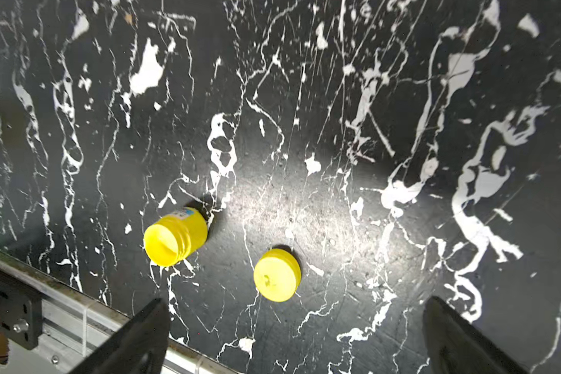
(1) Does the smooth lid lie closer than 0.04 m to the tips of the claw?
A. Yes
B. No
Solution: B
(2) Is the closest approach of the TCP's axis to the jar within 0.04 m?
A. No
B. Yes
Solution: A
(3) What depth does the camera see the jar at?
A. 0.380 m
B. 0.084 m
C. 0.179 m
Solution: C
